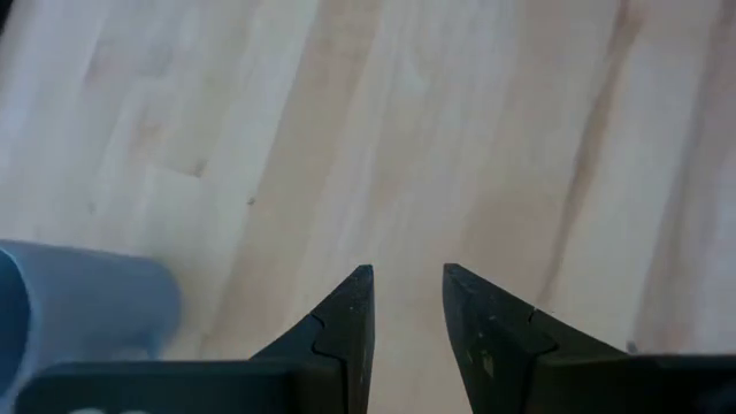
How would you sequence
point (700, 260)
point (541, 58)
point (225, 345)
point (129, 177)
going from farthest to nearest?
point (129, 177) → point (225, 345) → point (541, 58) → point (700, 260)

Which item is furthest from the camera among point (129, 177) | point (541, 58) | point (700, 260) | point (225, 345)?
point (129, 177)

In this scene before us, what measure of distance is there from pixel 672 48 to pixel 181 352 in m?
0.349

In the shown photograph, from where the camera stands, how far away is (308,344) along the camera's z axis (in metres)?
0.062

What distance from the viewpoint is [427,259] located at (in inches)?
8.59

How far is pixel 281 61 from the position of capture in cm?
26.2

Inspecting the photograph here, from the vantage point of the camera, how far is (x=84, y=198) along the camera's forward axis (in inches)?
11.31

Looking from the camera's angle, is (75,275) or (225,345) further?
(225,345)

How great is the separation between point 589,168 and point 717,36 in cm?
9.5

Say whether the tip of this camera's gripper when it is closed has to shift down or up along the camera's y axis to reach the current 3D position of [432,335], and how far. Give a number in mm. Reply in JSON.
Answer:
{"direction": "down", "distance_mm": 52}

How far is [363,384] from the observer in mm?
82

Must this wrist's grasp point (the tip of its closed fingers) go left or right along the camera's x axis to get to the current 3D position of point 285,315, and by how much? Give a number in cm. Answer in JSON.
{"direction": "left", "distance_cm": 6.4}

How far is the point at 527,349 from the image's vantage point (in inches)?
2.38

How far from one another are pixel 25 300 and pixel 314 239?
6.84 inches

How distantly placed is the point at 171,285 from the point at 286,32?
0.194 meters

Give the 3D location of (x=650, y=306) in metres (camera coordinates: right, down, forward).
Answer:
(0.142, 0.049, 0.188)

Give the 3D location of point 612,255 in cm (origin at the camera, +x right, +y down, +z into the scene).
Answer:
(12.8, 2.4, 19.5)

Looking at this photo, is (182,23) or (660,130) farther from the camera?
(182,23)

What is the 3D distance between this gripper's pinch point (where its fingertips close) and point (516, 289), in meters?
0.121

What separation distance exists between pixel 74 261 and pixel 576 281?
0.268 metres

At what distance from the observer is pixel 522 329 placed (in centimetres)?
6.7

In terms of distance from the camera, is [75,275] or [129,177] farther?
[129,177]

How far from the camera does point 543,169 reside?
0.209 m

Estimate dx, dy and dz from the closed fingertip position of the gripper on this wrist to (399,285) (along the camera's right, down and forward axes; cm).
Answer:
(0.7, 2.5, 11.0)

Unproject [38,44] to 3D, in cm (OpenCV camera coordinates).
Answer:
(-29.2, -14.6, 32.4)

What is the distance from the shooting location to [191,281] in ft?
0.834

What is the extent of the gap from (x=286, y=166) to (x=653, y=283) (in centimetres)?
22.0
